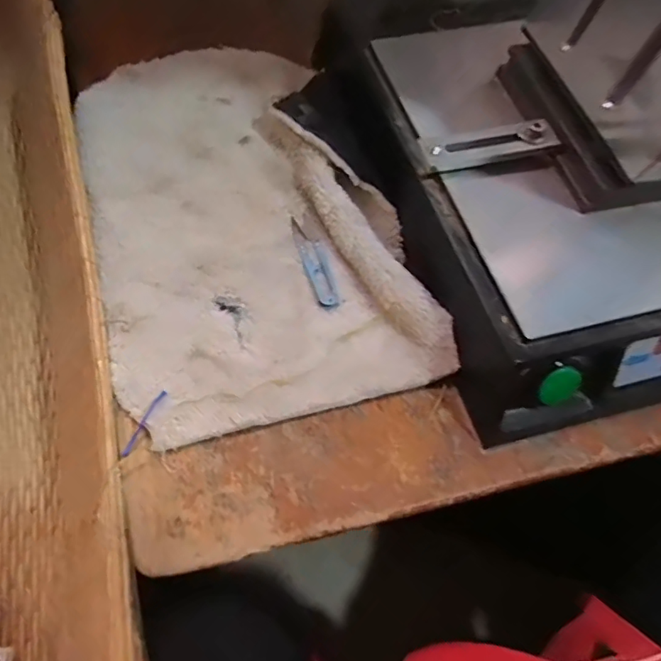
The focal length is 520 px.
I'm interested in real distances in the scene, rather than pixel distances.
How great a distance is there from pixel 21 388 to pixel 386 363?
1.316 ft

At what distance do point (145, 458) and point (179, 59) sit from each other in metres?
0.457

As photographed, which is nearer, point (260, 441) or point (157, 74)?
point (260, 441)

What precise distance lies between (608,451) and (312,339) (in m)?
0.257

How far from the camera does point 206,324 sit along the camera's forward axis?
1.433 feet

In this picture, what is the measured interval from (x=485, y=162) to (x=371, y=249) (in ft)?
0.388

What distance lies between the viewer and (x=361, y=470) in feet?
1.367

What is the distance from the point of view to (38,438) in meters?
0.524

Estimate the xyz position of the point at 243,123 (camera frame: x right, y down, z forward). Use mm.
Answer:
(-94, -222, 542)

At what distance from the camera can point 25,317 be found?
0.566 m

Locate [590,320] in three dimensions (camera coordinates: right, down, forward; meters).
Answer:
(0.208, -0.009, 0.458)

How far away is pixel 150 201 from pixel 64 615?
1.324 feet

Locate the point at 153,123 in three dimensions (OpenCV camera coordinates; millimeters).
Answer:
(-188, -220, 523)

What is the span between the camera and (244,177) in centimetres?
51.6

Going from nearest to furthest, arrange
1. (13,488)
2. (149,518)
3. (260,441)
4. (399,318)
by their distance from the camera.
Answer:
(149,518) < (260,441) < (399,318) < (13,488)

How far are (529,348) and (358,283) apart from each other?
0.152m

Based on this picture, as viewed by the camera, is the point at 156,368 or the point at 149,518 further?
the point at 156,368

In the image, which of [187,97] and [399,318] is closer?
[399,318]

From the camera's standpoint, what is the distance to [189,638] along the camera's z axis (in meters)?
0.392

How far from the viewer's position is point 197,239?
474mm

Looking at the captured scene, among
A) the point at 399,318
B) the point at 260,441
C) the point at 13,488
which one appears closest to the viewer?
the point at 260,441

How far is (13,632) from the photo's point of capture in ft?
1.514

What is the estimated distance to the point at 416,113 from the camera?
476 mm
